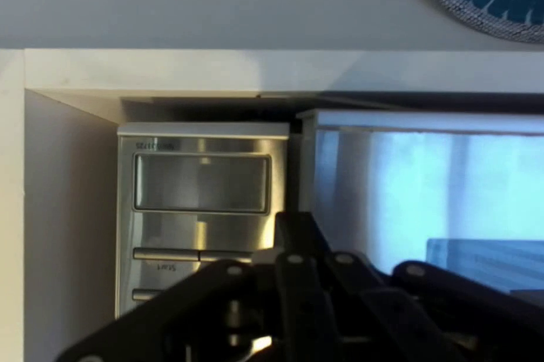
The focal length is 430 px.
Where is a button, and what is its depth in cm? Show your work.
Position in the image: (142, 253)
Edge pixels: (133, 253), (197, 255)
Span in the image = √((197 - 133)² + (255 - 253)²) = 64 px
Actual span ≈ 3.3 cm
Distance = focal length · actual span / span in the image = 430 · 3.3 / 64 = 22.2 cm
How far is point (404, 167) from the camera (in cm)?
20.2
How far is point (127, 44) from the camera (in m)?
0.59
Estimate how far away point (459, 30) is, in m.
0.56
